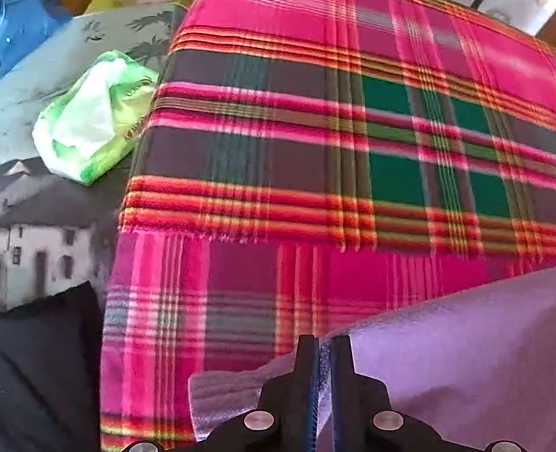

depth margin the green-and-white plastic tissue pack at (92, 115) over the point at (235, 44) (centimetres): 5.3
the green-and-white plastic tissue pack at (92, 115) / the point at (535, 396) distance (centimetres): 40.2
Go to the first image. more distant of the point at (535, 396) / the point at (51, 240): point at (51, 240)
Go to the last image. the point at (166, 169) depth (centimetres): 21.6
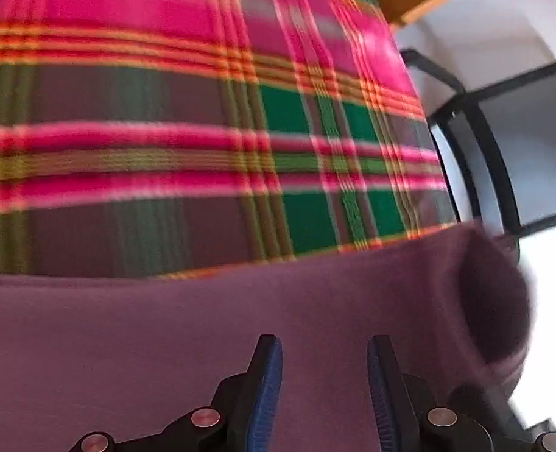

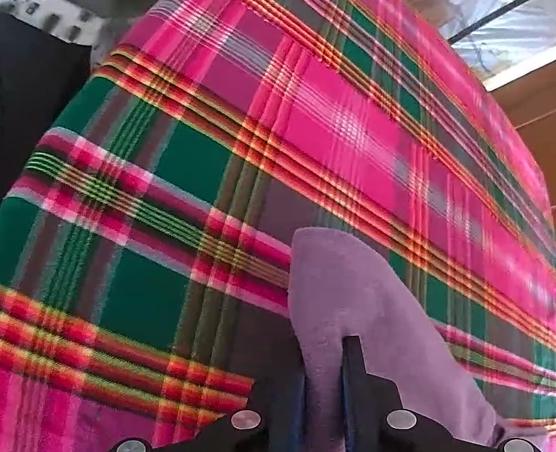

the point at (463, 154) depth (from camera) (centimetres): 41.0
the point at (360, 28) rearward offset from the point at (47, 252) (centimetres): 21.5
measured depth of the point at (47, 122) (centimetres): 24.1
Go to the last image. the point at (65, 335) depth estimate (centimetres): 13.4
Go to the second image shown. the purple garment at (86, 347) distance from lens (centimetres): 12.4
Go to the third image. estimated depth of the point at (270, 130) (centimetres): 23.3
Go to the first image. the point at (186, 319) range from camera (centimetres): 18.6
